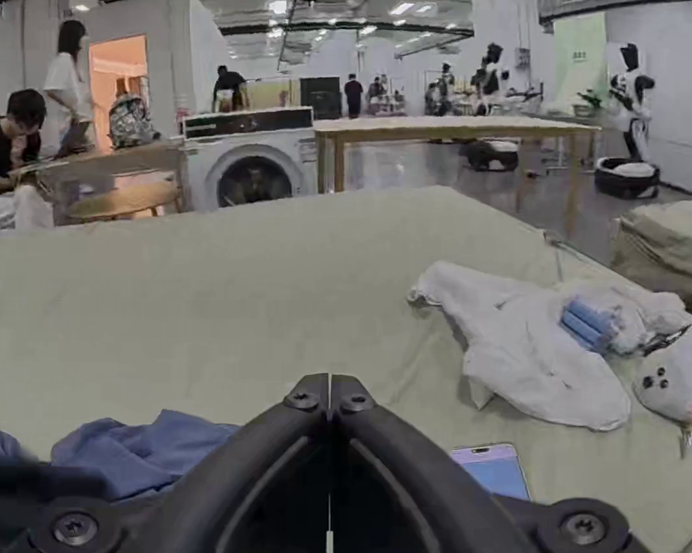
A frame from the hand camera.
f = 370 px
How much distance lies between the phone at [489, 466] and the shirt at [137, 451], point to point? [cm] Roughly is fine.
34 cm
Give the depth of the phone at [489, 466] relative to the camera. [cm] Roughly is fine.
30 cm
How far does pixel [349, 266] sit from pixel [549, 305]? [cm] Roughly is fine.
37 cm
how far away is pixel [539, 235] from pixel [239, 149]
[cm] Roughly is fine.
126 cm
